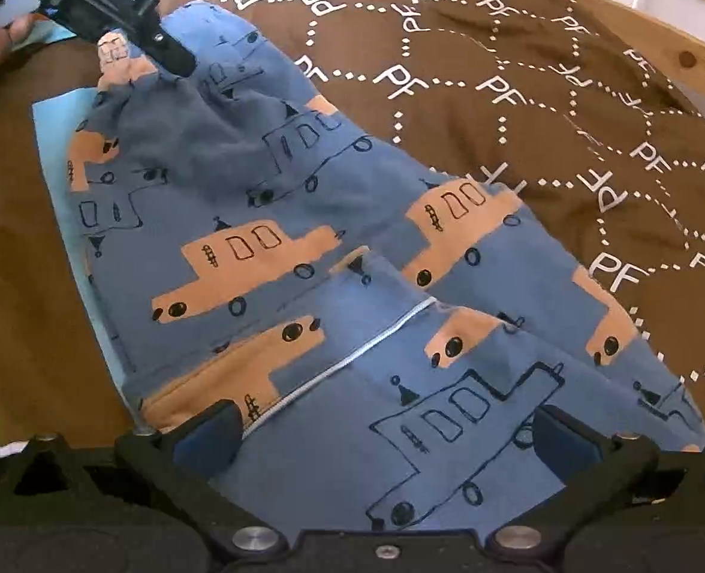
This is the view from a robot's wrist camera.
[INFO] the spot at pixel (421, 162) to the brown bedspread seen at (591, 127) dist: 15.4cm
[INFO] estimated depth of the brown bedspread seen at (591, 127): 30.4cm
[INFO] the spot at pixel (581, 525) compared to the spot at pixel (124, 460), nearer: The spot at pixel (581, 525)
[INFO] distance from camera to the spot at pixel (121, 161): 22.2cm
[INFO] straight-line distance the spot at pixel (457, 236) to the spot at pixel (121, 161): 18.8cm
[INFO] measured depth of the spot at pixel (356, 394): 16.0cm
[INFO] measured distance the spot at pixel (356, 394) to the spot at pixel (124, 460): 9.8cm
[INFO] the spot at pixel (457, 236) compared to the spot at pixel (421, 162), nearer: The spot at pixel (457, 236)
